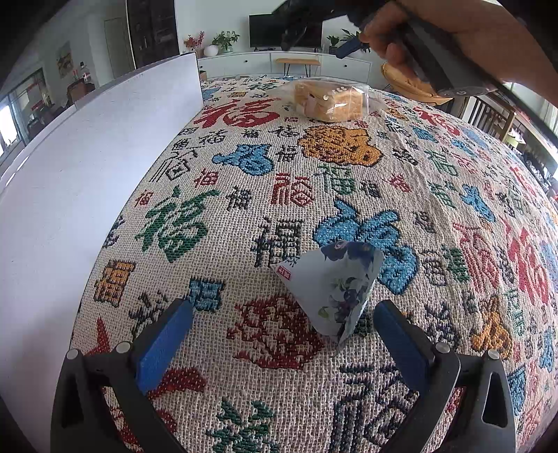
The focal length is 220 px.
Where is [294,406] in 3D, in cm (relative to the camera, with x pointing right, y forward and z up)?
(0.6, 8.1, -8.0)

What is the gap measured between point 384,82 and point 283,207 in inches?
111.49

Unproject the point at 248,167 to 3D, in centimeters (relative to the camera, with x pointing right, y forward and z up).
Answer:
(-2.9, 18.1, 6.4)

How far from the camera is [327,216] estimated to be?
149mm

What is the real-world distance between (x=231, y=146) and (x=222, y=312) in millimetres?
164

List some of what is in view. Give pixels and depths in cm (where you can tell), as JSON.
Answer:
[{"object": "cloth-covered table", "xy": [436, 195], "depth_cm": 16.7}, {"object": "small blue-grey snack packet", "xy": [340, 286], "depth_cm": 9.4}, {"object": "tall white box wall", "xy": [91, 167]}]

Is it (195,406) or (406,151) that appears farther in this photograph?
(406,151)

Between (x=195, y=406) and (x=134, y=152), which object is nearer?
(x=195, y=406)

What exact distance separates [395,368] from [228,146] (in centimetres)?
23.0

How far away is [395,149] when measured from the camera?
0.693ft

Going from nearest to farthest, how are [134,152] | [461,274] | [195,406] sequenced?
[195,406] < [461,274] < [134,152]

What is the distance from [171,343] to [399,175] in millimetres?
224

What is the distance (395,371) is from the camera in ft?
0.288

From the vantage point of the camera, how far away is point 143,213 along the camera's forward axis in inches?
5.90

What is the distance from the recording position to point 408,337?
6.9 centimetres

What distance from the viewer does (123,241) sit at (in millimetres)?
134

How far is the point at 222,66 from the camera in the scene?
1.922 m

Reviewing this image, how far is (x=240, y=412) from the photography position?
0.078 m
